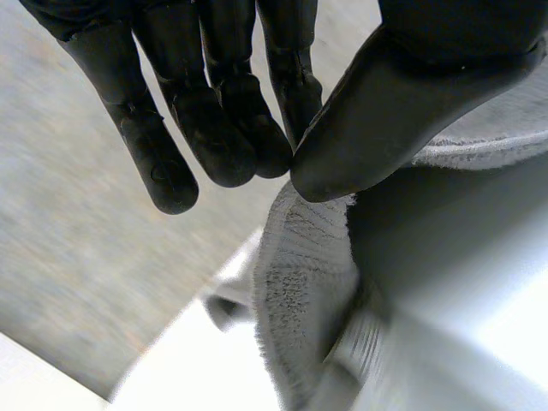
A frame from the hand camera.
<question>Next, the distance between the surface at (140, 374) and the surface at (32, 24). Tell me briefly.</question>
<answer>Approximately 506 millimetres.</answer>
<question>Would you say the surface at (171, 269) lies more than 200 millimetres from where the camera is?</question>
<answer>yep</answer>
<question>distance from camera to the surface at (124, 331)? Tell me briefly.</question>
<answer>About 518 millimetres.</answer>
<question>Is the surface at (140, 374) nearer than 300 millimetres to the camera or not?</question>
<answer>nope</answer>
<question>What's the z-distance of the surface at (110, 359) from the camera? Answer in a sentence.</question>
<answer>That's 513 millimetres.</answer>
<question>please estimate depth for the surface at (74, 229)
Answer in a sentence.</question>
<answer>The surface at (74, 229) sits about 485 millimetres away.</answer>
